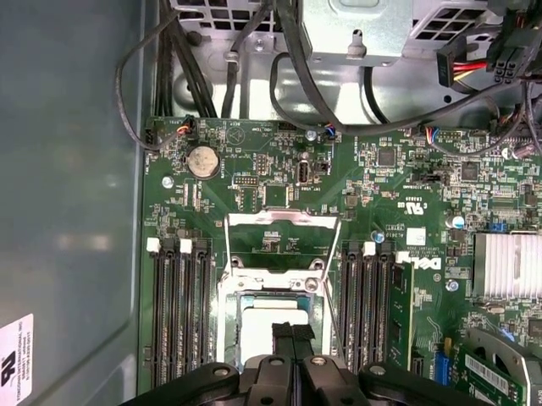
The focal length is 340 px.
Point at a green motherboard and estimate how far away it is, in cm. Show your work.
Pixel: (411, 206)
Opposite edges: (141, 255), (474, 255)
Apparent span = 474 - 141 = 333 px
Physical span ≈ 22.5 cm
Depth = focal length × physical span / apparent span = 340 × 22.5 / 333 = 23.0 cm
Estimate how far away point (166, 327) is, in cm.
22.1
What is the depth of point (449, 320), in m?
0.228
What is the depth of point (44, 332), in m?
0.129
